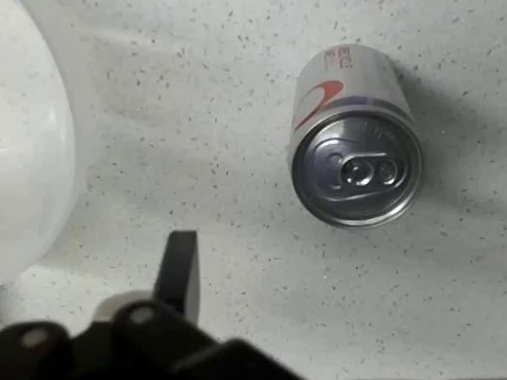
Operator: Jaw opening for the can at (355, 153)?
A: 3.0 cm
B: 1.8 cm
C: 8.2 cm
D: 5.0 cm
Robot: D
Operator: Range to the can at (355, 153)?
A: 23.8 cm
B: 5.8 cm
C: 11.7 cm
D: 2.9 cm
Robot: A
